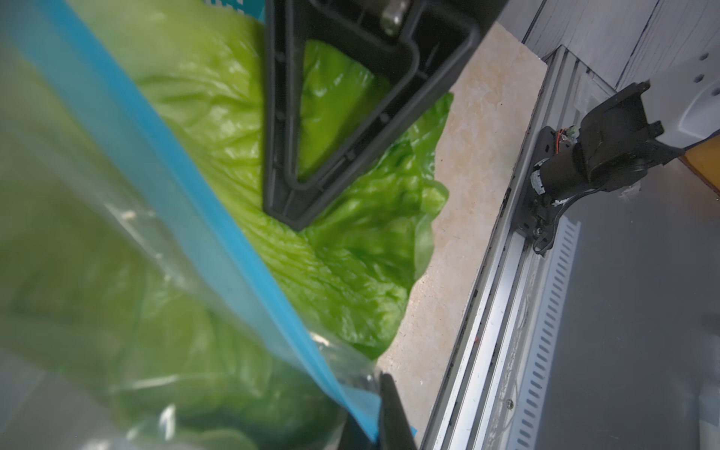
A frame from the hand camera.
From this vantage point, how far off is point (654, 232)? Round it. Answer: 18 inches
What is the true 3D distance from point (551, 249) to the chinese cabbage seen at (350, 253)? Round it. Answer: 15 inches
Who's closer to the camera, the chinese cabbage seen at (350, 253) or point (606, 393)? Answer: The chinese cabbage seen at (350, 253)
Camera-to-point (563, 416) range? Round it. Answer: 13 inches
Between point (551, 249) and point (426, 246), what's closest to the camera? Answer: Point (426, 246)
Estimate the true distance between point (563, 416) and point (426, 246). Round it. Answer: 15 inches
